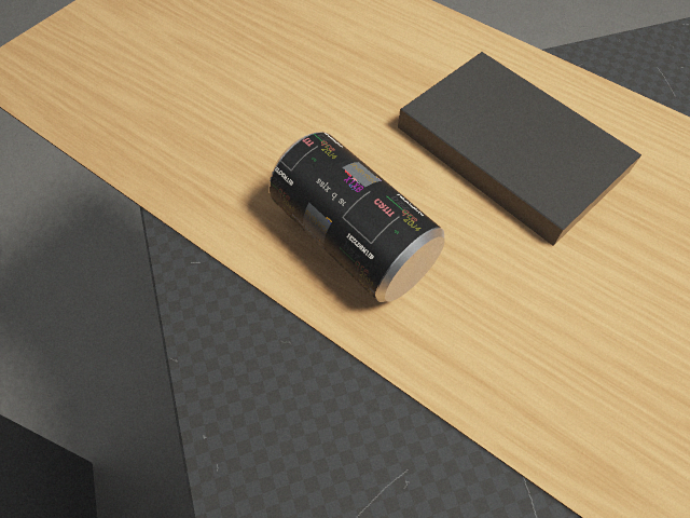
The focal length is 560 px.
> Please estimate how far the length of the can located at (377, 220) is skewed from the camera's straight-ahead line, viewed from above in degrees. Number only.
44
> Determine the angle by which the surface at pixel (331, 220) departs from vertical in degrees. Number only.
40
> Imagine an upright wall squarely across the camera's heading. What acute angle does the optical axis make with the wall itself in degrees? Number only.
31
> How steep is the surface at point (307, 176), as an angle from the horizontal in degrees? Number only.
29
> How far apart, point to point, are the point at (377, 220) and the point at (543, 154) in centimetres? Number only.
17
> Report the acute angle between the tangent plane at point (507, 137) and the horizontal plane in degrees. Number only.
0
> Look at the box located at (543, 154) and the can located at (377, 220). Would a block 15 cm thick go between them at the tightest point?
Nope
